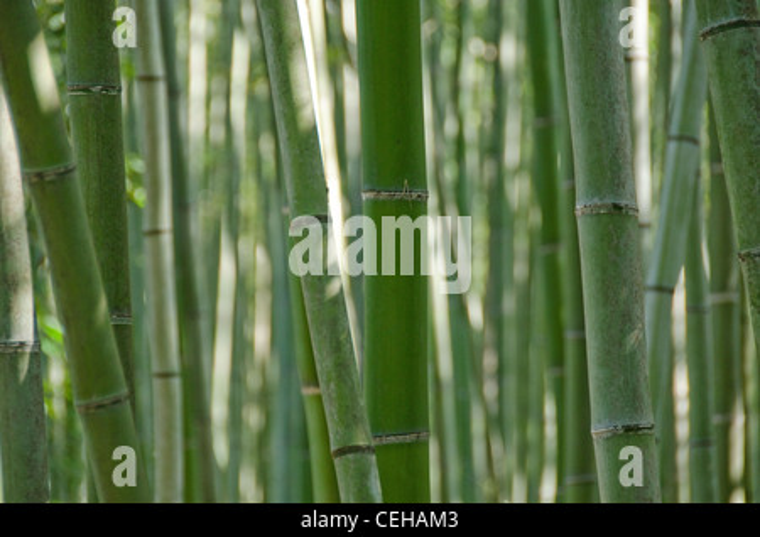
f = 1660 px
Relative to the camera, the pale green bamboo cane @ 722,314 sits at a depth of 479 cm.
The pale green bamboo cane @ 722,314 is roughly 7 cm across.
